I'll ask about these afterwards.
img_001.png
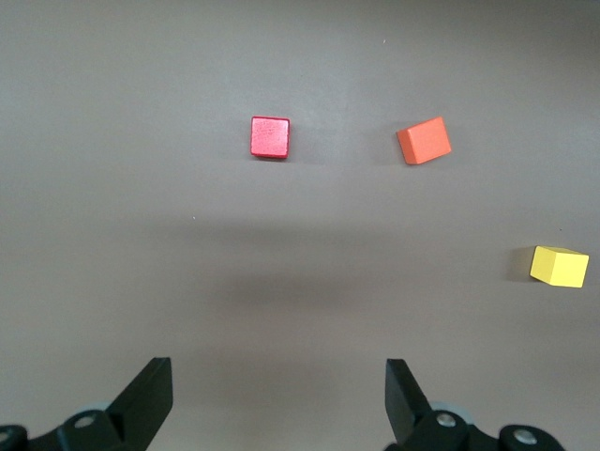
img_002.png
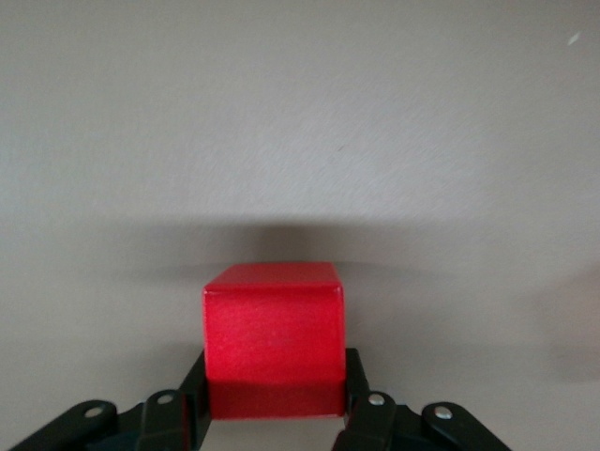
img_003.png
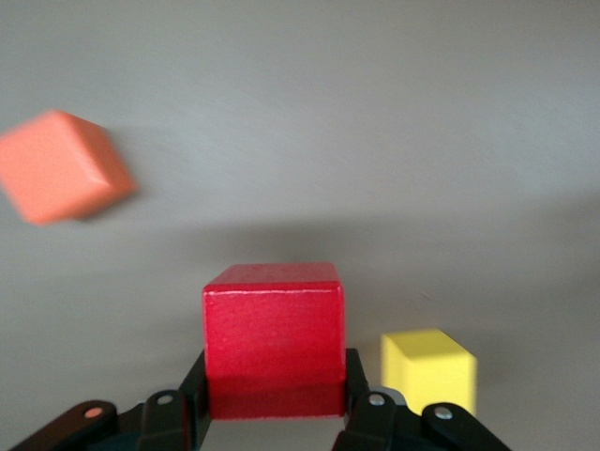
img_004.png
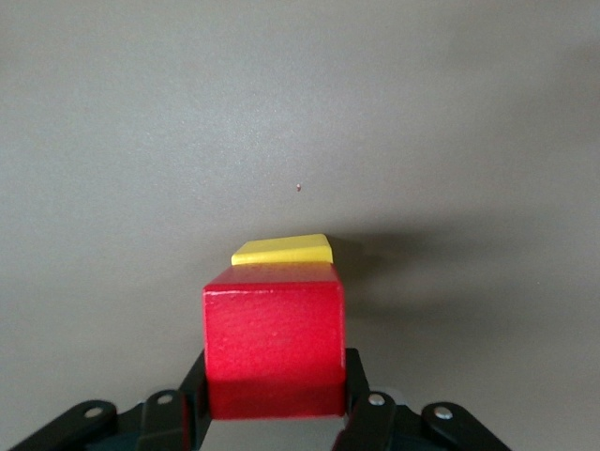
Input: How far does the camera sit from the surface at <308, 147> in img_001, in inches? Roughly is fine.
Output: 20 in
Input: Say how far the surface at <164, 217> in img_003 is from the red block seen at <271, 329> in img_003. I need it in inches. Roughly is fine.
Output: 6 in
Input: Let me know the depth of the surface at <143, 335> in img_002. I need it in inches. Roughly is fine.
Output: 7 in
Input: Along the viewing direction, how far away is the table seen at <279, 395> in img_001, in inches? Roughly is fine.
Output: 23 in
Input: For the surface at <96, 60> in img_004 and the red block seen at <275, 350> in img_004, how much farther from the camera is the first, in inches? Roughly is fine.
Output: 3 in
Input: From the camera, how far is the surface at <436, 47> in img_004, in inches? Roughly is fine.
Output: 8 in
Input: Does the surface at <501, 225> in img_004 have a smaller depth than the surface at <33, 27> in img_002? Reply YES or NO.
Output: NO
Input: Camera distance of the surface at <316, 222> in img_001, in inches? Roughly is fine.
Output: 21 in
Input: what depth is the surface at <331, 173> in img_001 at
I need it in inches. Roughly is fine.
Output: 21 in
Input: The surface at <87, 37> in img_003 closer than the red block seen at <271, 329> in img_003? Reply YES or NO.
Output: NO
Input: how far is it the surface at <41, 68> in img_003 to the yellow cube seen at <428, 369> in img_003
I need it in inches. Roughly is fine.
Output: 13 in
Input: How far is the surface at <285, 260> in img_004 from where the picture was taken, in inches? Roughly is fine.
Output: 7 in
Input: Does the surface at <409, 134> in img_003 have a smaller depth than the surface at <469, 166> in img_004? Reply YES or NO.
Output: NO
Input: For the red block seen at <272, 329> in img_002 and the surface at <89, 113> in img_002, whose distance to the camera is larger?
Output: The surface at <89, 113> in img_002
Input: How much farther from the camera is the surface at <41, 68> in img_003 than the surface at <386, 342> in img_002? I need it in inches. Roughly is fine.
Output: 2 in
